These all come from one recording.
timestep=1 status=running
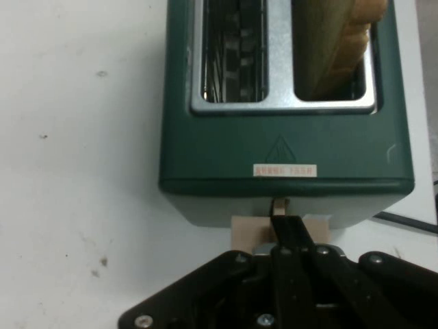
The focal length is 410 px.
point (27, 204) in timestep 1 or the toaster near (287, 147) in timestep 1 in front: The toaster near (287, 147) in timestep 1
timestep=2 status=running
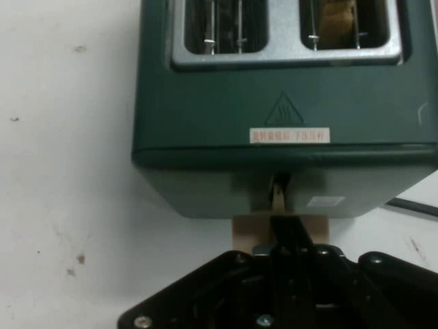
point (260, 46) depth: 17.9 cm
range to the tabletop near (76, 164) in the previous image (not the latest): 39.9 cm
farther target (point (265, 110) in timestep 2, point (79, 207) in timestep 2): Point (79, 207) in timestep 2
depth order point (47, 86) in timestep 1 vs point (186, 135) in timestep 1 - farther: Point (47, 86) in timestep 1
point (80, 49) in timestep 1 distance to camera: 42.8 cm
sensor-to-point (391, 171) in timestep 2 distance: 17.0 cm
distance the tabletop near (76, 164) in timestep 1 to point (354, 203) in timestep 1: 27.2 cm
